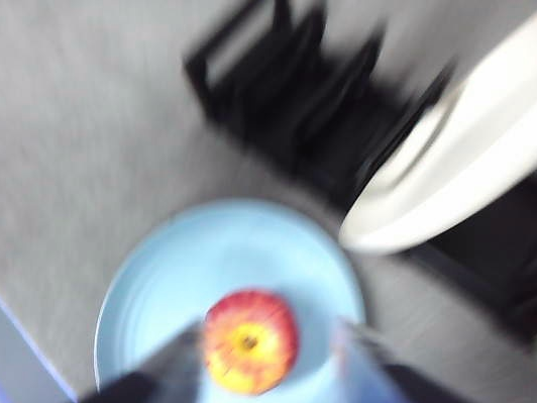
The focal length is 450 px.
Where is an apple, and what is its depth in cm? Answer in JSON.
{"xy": [249, 332], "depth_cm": 28.6}
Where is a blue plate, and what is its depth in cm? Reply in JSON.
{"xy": [220, 247], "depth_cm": 37.8}
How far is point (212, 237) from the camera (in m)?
0.378
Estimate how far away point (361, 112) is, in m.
0.401
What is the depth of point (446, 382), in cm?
32.3
